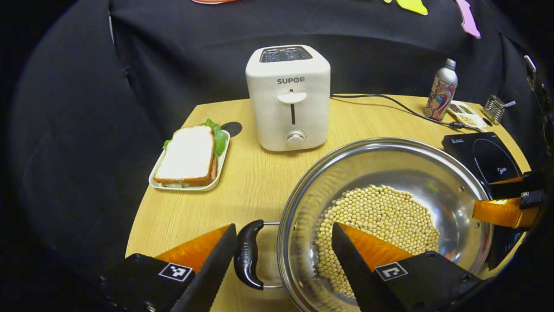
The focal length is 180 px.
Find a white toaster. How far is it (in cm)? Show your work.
Location: (290, 96)
Opposite edges: (250, 101), (329, 93)
Apparent size = sqrt((329 - 250)^2 + (101 - 93)^2) = 79 px
True size ≈ 10.7 cm
Depth = focal length * true size / apparent size = 180 * 10.7 / 79 = 24.4 cm
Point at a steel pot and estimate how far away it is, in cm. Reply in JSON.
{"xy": [442, 179], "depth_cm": 17.7}
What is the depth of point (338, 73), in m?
0.491
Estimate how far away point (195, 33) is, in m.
0.344
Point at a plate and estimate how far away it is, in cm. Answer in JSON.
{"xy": [220, 164], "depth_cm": 27.6}
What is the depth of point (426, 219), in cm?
17.6
